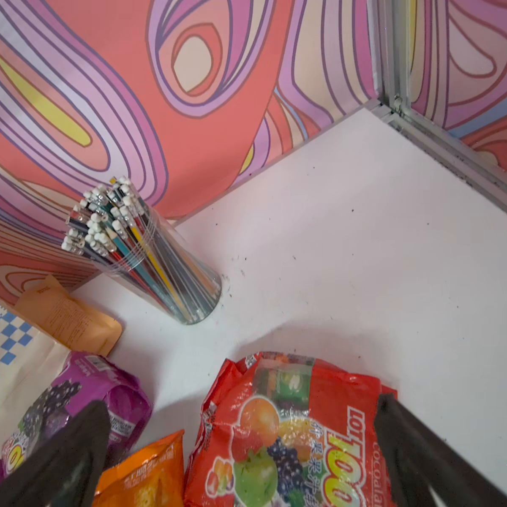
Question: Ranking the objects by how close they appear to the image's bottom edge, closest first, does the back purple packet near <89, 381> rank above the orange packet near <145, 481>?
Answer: no

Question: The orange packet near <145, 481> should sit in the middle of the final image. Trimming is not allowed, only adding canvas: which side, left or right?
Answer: left

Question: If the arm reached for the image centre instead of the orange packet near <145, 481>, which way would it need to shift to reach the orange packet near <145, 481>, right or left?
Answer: left

